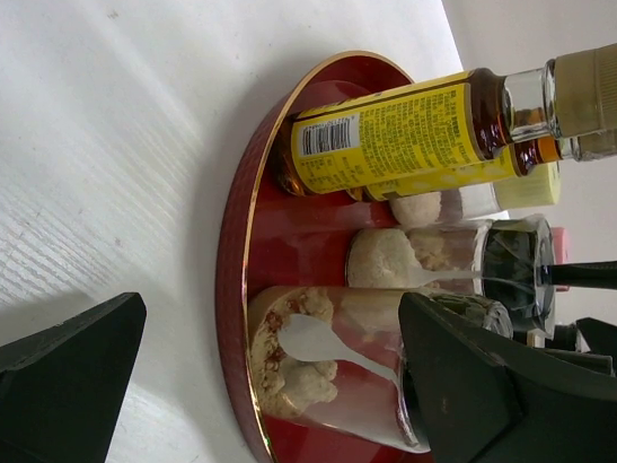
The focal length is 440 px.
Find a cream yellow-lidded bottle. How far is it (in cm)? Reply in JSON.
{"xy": [451, 122], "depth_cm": 17.0}
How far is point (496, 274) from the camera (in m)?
0.225
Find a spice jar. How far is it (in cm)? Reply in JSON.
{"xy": [351, 391], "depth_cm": 17.3}
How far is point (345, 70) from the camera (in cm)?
26.9
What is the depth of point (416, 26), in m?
0.399
